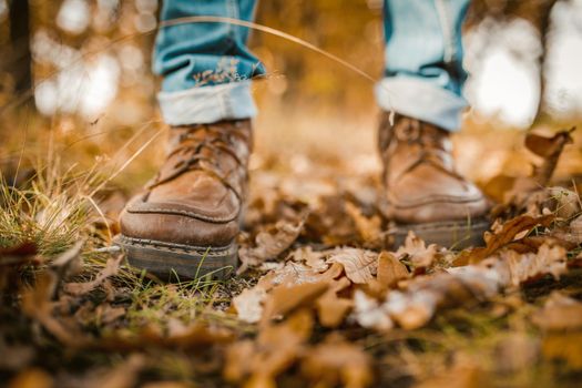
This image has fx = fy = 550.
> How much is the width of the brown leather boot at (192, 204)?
From the image, the width of the brown leather boot at (192, 204) is estimated at 9.7 cm.
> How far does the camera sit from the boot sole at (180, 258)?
The distance between the lens and the boot sole at (180, 258) is 50.5 cm.
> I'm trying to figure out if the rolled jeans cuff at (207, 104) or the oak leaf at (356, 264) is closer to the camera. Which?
Between the rolled jeans cuff at (207, 104) and the oak leaf at (356, 264), the one closer to the camera is the oak leaf.
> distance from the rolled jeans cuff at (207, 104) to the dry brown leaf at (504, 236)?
The distance separating the rolled jeans cuff at (207, 104) and the dry brown leaf at (504, 236) is roughly 33.0 cm.
